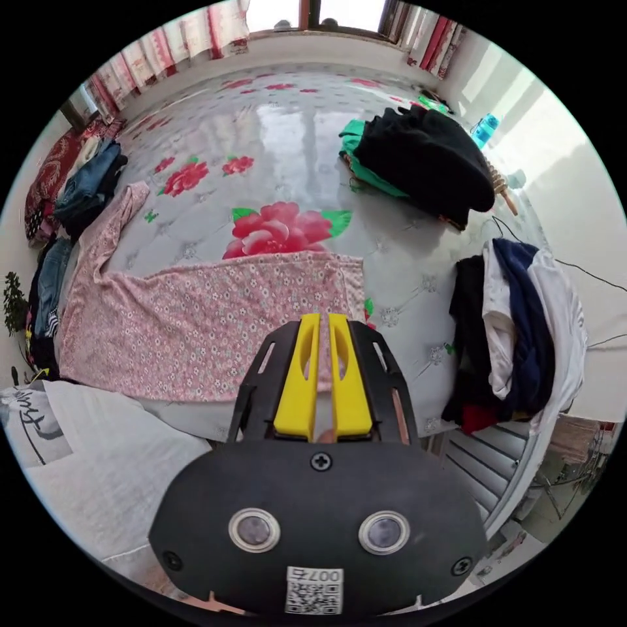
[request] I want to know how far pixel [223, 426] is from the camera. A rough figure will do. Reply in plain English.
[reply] The depth is 25 cm.
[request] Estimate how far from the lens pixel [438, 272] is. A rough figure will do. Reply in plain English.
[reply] Approximately 30 cm.
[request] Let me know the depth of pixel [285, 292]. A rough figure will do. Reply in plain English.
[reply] 28 cm, roughly.
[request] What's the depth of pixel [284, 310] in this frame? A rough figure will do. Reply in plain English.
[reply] Close to 28 cm.
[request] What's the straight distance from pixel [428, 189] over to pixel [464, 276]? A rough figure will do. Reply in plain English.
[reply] They're about 17 cm apart.
